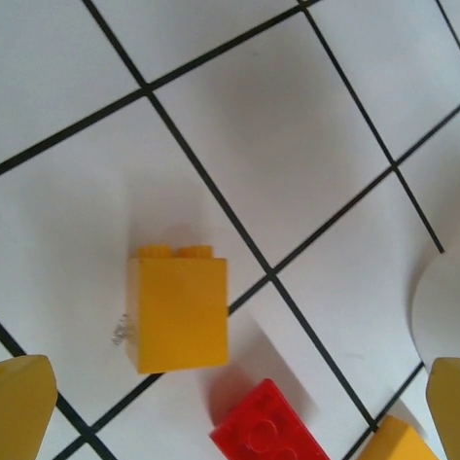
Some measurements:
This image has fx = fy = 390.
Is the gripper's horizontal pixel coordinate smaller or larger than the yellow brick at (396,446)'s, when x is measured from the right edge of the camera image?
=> larger
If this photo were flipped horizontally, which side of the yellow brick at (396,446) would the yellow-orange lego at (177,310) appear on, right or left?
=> right
